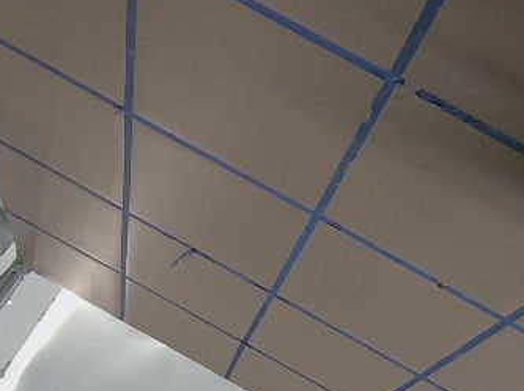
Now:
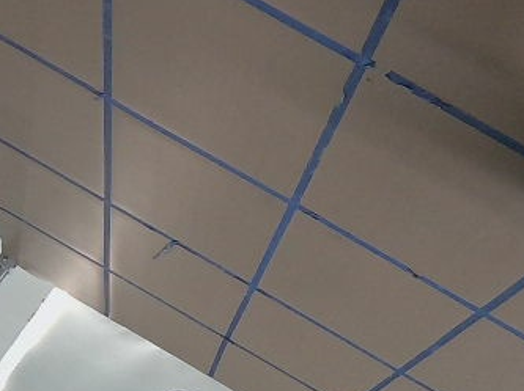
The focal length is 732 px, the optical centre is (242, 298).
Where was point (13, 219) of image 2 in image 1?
[28, 226]
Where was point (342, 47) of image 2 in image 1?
[371, 66]
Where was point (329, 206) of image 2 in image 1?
[353, 218]
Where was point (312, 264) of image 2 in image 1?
[334, 273]
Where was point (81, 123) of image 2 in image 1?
[100, 135]
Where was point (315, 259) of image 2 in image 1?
[337, 269]
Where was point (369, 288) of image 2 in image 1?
[391, 296]
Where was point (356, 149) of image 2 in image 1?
[382, 164]
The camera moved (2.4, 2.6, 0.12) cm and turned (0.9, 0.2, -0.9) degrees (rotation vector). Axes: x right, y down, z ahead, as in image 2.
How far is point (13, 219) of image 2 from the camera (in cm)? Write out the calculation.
Match in image 1: (28, 226)
Lens distortion: small
Without the rotation = (28, 226) rotated by (-0.9, -0.2, 0.9) degrees = (27, 234)
Parallax in y = 234 - 219 = 15 px
Pixels from centre = 234 - 298 = -64 px
Depth = (focal length × move down - pixels from centre × move ahead) / parallax = (732 × 2.6 - (-64) × 0.12) / 15 = (1903.2 - (-7.68)) / 15 = 1910.88 / 15 = 127.4 cm
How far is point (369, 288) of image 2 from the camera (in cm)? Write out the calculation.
Match in image 1: (391, 296)
Lens distortion: small
Without the rotation = (391, 296) rotated by (-0.9, -0.2, 0.9) degrees = (388, 310)
Parallax in y = 310 - 288 = 22 px
Pixels from centre = 310 - 298 = 12 px
Depth = (focal length × move down - pixels from centre × move ahead) / parallax = (732 × 2.6 - 12 × 0.12) / 22 = (1903.2 - 1.44) / 22 = 1901.76 / 22 = 86.4 cm
